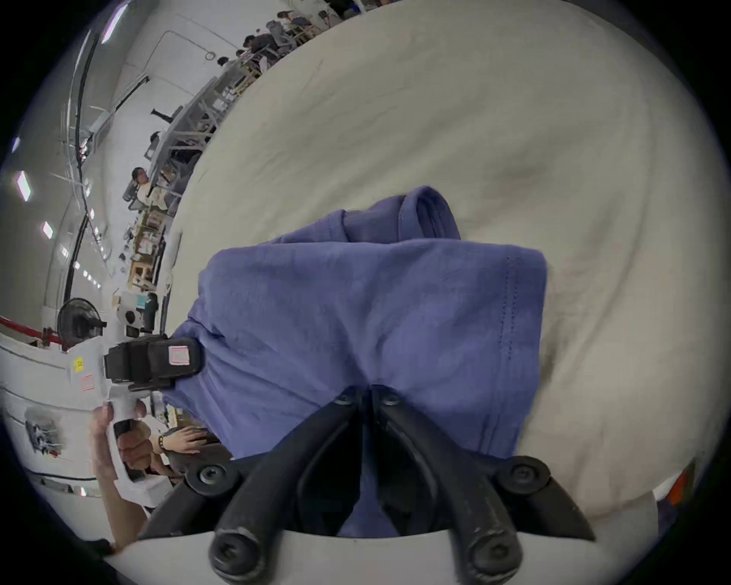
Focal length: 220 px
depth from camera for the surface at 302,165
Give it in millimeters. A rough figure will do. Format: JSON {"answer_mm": 195}
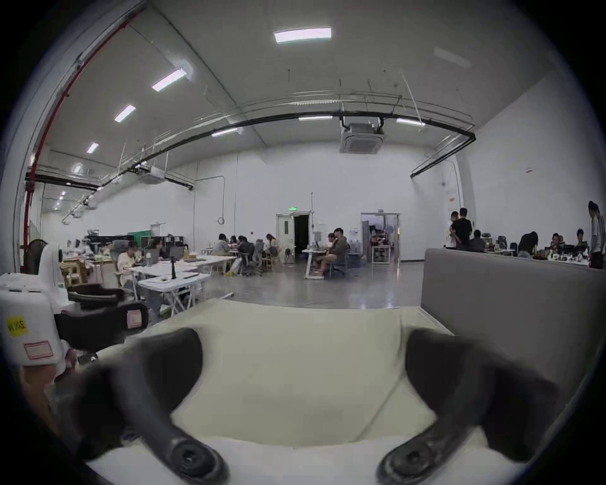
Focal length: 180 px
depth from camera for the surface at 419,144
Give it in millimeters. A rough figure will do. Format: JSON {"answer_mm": 6190}
